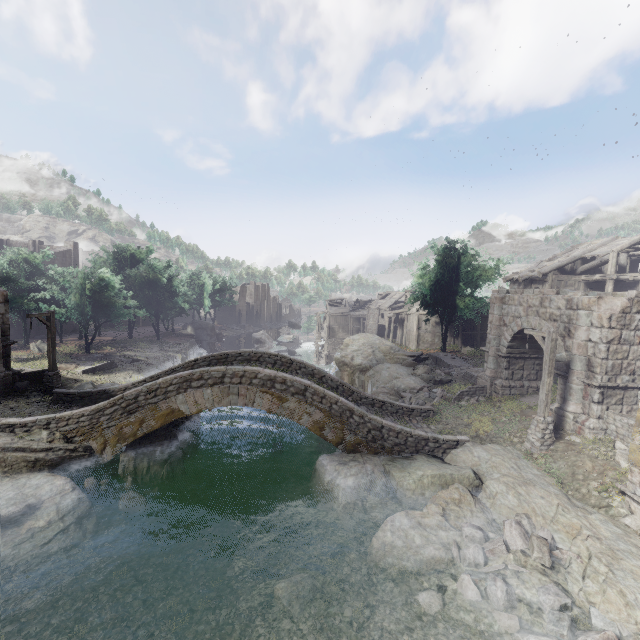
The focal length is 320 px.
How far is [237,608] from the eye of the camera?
827 cm

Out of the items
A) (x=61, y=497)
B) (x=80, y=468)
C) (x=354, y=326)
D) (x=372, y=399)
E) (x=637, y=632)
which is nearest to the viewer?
(x=637, y=632)

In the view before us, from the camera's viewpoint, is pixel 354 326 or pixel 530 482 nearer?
pixel 530 482

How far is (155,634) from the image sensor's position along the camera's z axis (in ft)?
25.1

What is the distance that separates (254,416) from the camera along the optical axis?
2180 cm

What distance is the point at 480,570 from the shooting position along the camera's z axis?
8.43 meters

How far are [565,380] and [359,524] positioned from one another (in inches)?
441

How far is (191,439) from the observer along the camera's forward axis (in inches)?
632

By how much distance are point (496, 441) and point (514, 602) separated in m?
7.84

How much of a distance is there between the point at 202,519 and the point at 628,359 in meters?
17.7

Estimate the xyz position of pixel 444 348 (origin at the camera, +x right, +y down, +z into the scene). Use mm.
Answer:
(14590, 3340, 37500)

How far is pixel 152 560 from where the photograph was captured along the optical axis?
973 centimetres

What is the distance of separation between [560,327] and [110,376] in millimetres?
29572

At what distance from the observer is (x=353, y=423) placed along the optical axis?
45.6 ft

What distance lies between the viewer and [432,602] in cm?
802

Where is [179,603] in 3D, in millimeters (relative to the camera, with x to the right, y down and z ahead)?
(-3698, 7461, 8422)

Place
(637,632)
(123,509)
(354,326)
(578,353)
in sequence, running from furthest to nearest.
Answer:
(354,326)
(578,353)
(123,509)
(637,632)

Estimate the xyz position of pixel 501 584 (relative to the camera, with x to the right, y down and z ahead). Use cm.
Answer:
(446, 650, 786)

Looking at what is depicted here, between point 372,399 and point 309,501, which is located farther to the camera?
point 372,399

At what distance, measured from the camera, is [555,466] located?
12094mm

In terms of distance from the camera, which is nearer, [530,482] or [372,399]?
[530,482]

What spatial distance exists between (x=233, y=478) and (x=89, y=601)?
6146 millimetres

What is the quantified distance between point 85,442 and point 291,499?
878 centimetres
